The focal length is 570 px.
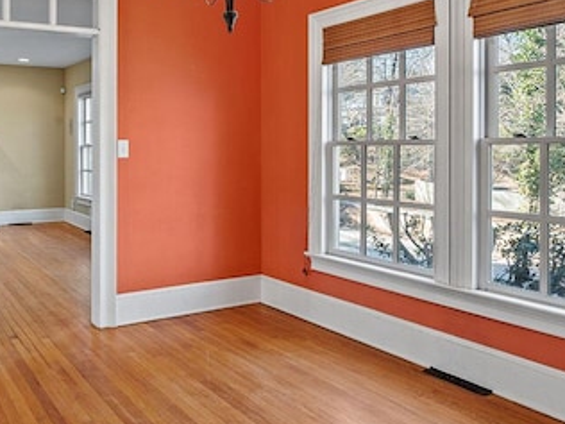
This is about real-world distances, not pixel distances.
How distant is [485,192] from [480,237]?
9.8 inches

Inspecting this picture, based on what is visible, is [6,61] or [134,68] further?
[6,61]

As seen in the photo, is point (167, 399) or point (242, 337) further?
point (242, 337)

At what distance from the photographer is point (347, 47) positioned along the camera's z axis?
3987mm

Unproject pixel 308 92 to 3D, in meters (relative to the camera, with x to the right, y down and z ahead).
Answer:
(0.18, -0.91, 4.33)

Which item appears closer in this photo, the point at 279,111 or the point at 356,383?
the point at 356,383

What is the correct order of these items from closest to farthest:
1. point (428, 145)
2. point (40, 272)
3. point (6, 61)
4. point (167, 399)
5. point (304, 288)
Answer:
point (167, 399) → point (428, 145) → point (304, 288) → point (40, 272) → point (6, 61)

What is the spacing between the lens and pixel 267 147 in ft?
15.7

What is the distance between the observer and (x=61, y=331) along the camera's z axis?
154 inches

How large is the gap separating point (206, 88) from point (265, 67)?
0.58 m

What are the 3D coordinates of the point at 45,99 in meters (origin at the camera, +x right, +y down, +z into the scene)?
(-3.93, -1.87, 8.81)

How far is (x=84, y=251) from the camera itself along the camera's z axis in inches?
264

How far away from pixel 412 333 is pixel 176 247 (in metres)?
1.80

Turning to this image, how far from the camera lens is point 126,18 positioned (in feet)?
13.1

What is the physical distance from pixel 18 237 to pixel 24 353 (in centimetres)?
462

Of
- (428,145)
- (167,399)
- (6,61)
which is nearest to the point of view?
(167,399)

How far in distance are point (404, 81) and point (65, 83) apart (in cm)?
695

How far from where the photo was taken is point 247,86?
4.74 metres

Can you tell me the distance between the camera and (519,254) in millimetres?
3340

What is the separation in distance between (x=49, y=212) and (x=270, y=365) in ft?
21.9

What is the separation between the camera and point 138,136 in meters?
4.14

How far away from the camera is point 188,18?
4321 millimetres

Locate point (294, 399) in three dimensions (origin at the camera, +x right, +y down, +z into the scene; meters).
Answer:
(0.04, 0.97, 3.13)
